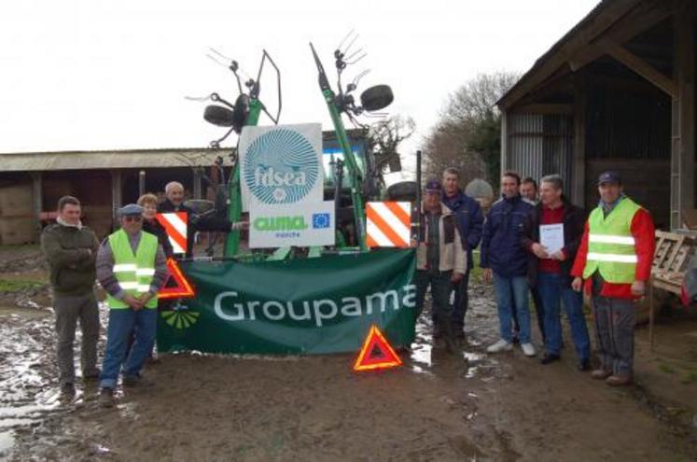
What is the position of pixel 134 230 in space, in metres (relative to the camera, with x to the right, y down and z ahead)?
(-1.90, -0.01, 5.97)

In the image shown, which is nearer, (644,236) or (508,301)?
(644,236)

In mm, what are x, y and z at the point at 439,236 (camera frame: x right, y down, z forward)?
(962, 59, 7066)

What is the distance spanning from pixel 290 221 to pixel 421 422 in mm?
2772

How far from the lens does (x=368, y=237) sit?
6938 millimetres

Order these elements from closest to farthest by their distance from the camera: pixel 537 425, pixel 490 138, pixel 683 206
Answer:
pixel 537 425
pixel 683 206
pixel 490 138

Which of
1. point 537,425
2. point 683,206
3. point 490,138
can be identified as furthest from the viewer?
point 490,138

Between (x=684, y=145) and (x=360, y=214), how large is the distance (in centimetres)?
558

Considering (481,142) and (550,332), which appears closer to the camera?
(550,332)

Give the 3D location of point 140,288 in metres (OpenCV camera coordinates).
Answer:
(-1.82, 0.51, 5.88)

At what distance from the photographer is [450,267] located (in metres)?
7.07

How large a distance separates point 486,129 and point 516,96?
9.51 m

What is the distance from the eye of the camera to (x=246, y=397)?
5.57m

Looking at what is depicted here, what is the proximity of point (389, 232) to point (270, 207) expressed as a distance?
1.27 meters

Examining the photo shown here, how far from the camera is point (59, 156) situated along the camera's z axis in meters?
28.1

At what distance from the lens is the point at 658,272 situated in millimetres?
7672

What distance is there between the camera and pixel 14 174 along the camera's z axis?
27531mm

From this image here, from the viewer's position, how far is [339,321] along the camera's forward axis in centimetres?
677

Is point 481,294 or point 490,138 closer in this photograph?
point 481,294

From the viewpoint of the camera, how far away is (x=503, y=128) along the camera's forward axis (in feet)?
52.6

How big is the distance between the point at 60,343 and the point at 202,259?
1.62 meters

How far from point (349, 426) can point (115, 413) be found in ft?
6.14

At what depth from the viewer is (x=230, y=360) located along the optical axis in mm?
6750
